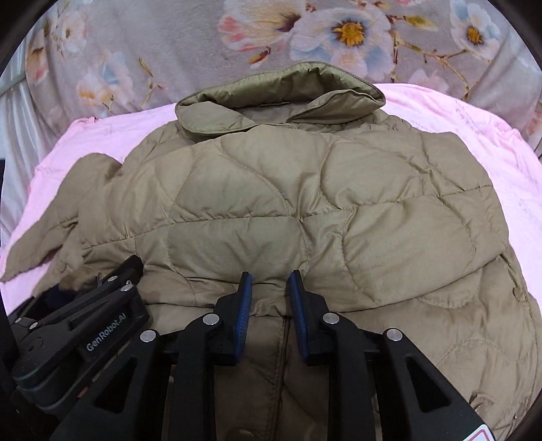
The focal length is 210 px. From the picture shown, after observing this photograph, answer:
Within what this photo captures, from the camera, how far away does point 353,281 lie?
0.341ft

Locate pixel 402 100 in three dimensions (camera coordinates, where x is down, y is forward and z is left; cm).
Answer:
(-26.3, 31.3, -26.8)

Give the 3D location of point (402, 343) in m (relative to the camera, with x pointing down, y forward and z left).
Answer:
(0.042, 0.057, -0.048)

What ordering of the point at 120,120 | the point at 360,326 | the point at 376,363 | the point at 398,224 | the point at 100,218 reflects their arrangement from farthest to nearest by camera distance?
1. the point at 120,120
2. the point at 100,218
3. the point at 398,224
4. the point at 360,326
5. the point at 376,363

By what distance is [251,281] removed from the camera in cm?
11.2

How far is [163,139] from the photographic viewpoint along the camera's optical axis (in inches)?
9.83

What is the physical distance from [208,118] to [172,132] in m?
0.077

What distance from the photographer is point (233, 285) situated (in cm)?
11.7

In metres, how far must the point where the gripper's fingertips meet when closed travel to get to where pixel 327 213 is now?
0.057

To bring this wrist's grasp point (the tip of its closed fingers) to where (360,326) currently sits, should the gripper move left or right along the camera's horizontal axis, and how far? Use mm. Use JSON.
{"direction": "right", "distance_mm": 41}

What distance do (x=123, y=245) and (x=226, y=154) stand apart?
0.353 ft

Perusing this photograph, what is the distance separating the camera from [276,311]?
10.2 cm

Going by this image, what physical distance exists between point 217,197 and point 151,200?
0.055 metres

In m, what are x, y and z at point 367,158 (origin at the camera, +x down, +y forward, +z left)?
(-0.056, 0.152, -0.077)

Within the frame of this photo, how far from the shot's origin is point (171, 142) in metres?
0.239

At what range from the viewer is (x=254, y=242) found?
0.125 meters

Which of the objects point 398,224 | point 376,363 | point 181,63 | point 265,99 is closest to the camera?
point 376,363

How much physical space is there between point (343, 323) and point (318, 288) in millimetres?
36

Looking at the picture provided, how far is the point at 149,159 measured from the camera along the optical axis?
0.224 m

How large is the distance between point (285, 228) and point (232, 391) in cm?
9.6

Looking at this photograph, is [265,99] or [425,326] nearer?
[425,326]

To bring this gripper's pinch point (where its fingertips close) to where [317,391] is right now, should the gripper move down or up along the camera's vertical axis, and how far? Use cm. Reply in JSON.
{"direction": "down", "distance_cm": 3.4}

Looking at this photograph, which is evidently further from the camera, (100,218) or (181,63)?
(181,63)

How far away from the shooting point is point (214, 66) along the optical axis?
353mm

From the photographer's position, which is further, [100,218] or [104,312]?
[100,218]

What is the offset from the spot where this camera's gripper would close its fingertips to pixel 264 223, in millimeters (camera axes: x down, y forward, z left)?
(-39, 1, 6)

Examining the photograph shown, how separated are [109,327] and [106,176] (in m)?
0.239
